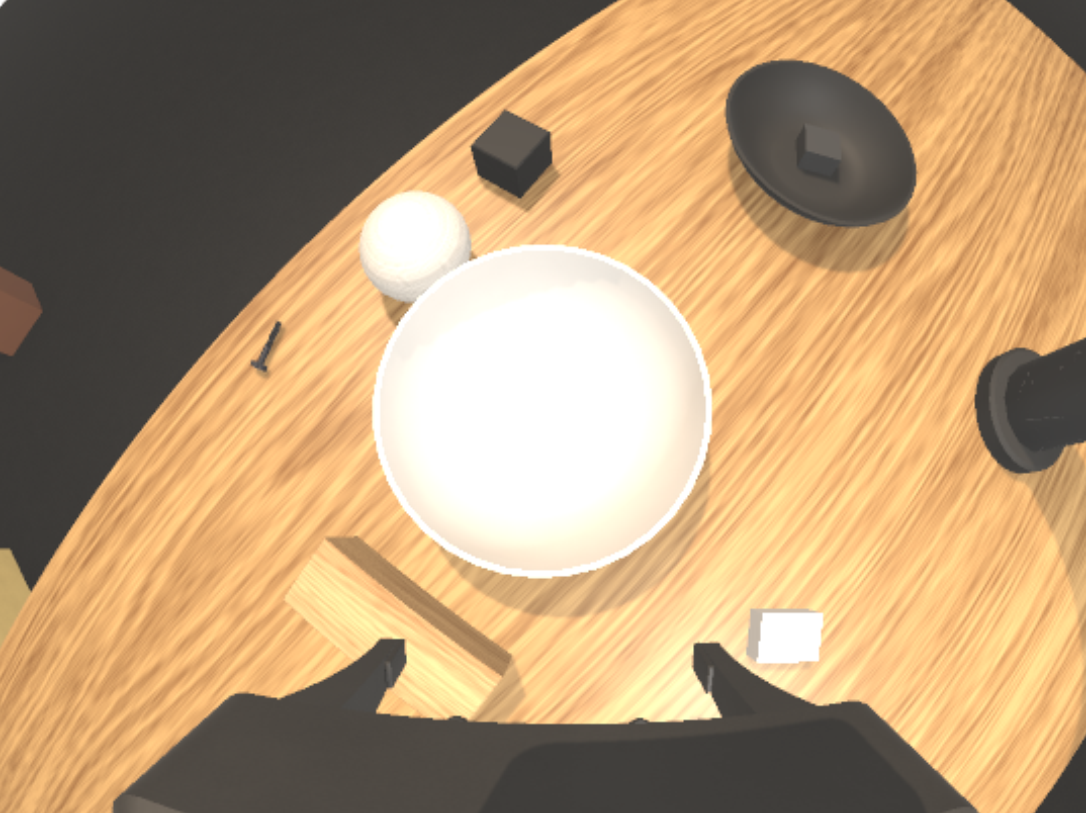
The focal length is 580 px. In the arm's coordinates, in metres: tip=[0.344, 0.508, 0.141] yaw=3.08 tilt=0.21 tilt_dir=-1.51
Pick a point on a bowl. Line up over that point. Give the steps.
Bowl: at (543, 411)
Going straight down, the gripper lands at: (557, 594)
Offset right in the image: about -0.010 m
Offset up in the image: about 0.106 m
Image right, in the arm's axes = (cos(yaw), sin(yaw)) = (cos(3.08), sin(3.08)) = (-0.998, 0.062)
Image up, in the arm's axes = (-sin(yaw), cos(yaw)) = (-0.062, -0.998)
Move = offset right * image right + offset up * image up = -0.010 * (-0.998, 0.062) + 0.106 * (-0.062, -0.998) = (0.003, -0.106) m
Target = tip + move = (0.344, 0.508) + (0.003, -0.106) = (0.347, 0.402) m
Distance to move = sqrt(0.003^2 + (-0.106)^2) = 0.106 m
Lined up to begin with (within 0.02 m)? 0.106 >= 0.02, so no
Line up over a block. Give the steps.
Block: at (397, 607)
Going straight down, the gripper lands at: (557, 594)
Offset right in the image: about -0.079 m
Offset up in the image: about -0.003 m
Image right, in the arm's axes = (cos(yaw), sin(yaw)) = (cos(3.08), sin(3.08)) = (-0.998, 0.062)
Image up, in the arm's axes = (-sin(yaw), cos(yaw)) = (-0.062, -0.998)
Move = offset right * image right + offset up * image up = -0.079 * (-0.998, 0.062) + (-0.003) * (-0.062, -0.998) = (0.079, -0.002) m
Target = tip + move = (0.344, 0.508) + (0.079, -0.002) = (0.423, 0.506) m
Distance to move = sqrt(0.079^2 + (-0.002)^2) = 0.079 m
Lined up to begin with (within 0.02 m)? 0.079 >= 0.02, so no
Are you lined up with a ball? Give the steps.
Ball: at (413, 243)
Going straight down, the gripper lands at: (557, 594)
Offset right in the image: about -0.078 m
Offset up in the image: about 0.186 m
Image right, in the arm's axes = (cos(yaw), sin(yaw)) = (cos(3.08), sin(3.08)) = (-0.998, 0.062)
Image up, in the arm's axes = (-sin(yaw), cos(yaw)) = (-0.062, -0.998)
Move = offset right * image right + offset up * image up = -0.078 * (-0.998, 0.062) + 0.186 * (-0.062, -0.998) = (0.066, -0.190) m
Target = tip + move = (0.344, 0.508) + (0.066, -0.190) = (0.410, 0.318) m
Distance to move = sqrt(0.066^2 + (-0.190)^2) = 0.201 m
Lined up (within 0.02 m)? 0.201 >= 0.02, so no
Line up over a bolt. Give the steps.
Bolt: at (265, 348)
Going straight down, the gripper lands at: (557, 594)
Offset right in the image: about -0.190 m
Offset up in the image: about 0.147 m
Image right, in the arm's axes = (cos(yaw), sin(yaw)) = (cos(3.08), sin(3.08)) = (-0.998, 0.062)
Image up, in the arm's axes = (-sin(yaw), cos(yaw)) = (-0.062, -0.998)
Move = offset right * image right + offset up * image up = -0.190 * (-0.998, 0.062) + 0.147 * (-0.062, -0.998) = (0.181, -0.158) m
Target = tip + move = (0.344, 0.508) + (0.181, -0.158) = (0.525, 0.350) m
Distance to move = sqrt(0.181^2 + (-0.158)^2) = 0.240 m
Lined up to begin with (within 0.02 m)? 0.240 >= 0.02, so no
